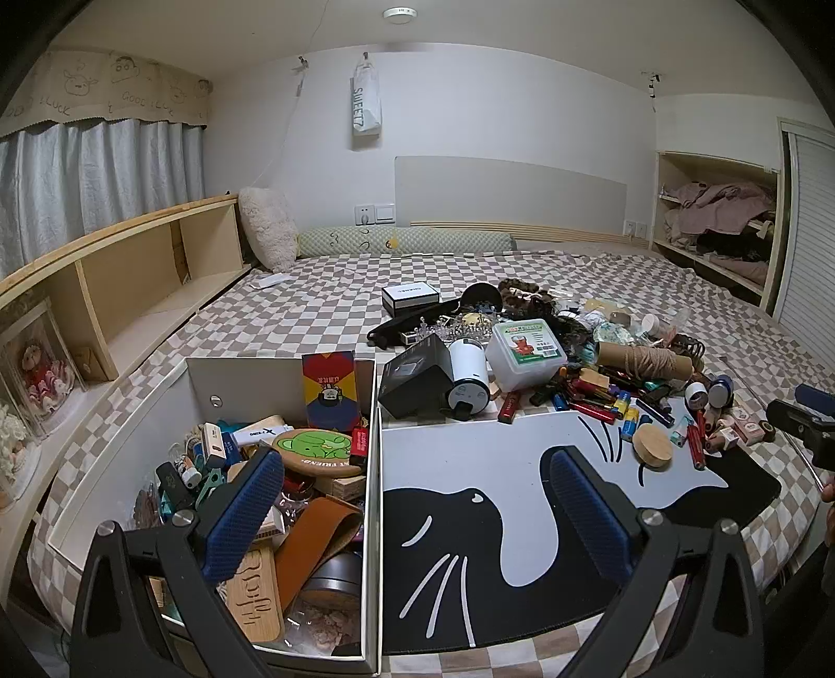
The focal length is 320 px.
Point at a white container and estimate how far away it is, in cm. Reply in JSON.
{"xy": [526, 354], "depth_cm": 44.4}
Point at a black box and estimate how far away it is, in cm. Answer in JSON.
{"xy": [416, 382], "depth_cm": 42.2}
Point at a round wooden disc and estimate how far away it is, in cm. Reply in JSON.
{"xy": [653, 448], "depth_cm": 32.2}
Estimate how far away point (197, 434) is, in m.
0.330
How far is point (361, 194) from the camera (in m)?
1.226
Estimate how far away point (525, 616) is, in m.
0.195
